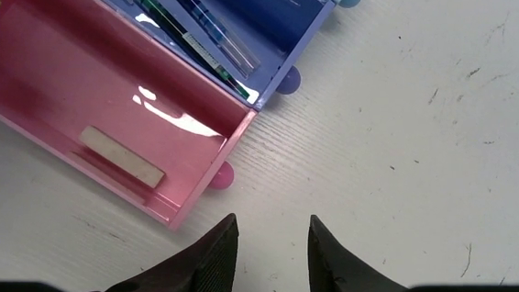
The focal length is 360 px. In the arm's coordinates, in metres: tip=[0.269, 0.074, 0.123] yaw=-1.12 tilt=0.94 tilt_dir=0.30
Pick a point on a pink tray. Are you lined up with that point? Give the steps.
Pink tray: pixel (76, 68)
Spot straight below the gripper: (246, 211)
Gap right in the image ~ -0.114 m
Gap up in the image ~ 0.093 m
Image right, in the arm's axes = (cos(yaw), sin(yaw)) = (cos(-1.12), sin(-1.12)) = (0.436, -0.900)
Image up, in the arm's axes = (-sin(yaw), cos(yaw)) = (0.900, 0.436)
Move = gap right * image right + gap up * image up = -0.114 * (0.436, -0.900) + 0.093 * (0.900, 0.436) = (0.034, 0.143) m
Goal = tip + move = (0.269, 0.074) + (0.034, 0.143) = (0.303, 0.217) m
Length of the move = sqrt(0.034**2 + 0.143**2) = 0.147 m
Lined up (within 0.02 m)? 0.147 >= 0.02, so no
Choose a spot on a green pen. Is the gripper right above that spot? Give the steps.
Green pen: pixel (188, 42)
Spot straight below the gripper: (246, 211)
Gap right in the image ~ -0.042 m
Gap up in the image ~ 0.113 m
Image right, in the arm's axes = (cos(yaw), sin(yaw)) = (cos(-1.12), sin(-1.12)) = (0.436, -0.900)
Image up, in the arm's axes = (-sin(yaw), cos(yaw)) = (0.900, 0.436)
Move = gap right * image right + gap up * image up = -0.042 * (0.436, -0.900) + 0.113 * (0.900, 0.436) = (0.083, 0.087) m
Goal = tip + move = (0.269, 0.074) + (0.083, 0.087) = (0.352, 0.161) m
Length of the move = sqrt(0.083**2 + 0.087**2) = 0.120 m
Lined up (within 0.02 m)? 0.120 >= 0.02, so no
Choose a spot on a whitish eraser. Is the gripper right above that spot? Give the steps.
Whitish eraser: pixel (92, 137)
Spot straight below the gripper: (246, 211)
Gap right in the image ~ -0.097 m
Gap up in the image ~ 0.045 m
Image right, in the arm's axes = (cos(yaw), sin(yaw)) = (cos(-1.12), sin(-1.12)) = (0.436, -0.900)
Image up, in the arm's axes = (-sin(yaw), cos(yaw)) = (0.900, 0.436)
Move = gap right * image right + gap up * image up = -0.097 * (0.436, -0.900) + 0.045 * (0.900, 0.436) = (-0.002, 0.107) m
Goal = tip + move = (0.269, 0.074) + (-0.002, 0.107) = (0.267, 0.181) m
Length of the move = sqrt((-0.002)**2 + 0.107**2) = 0.107 m
Lined up (within 0.02 m)? 0.107 >= 0.02, so no
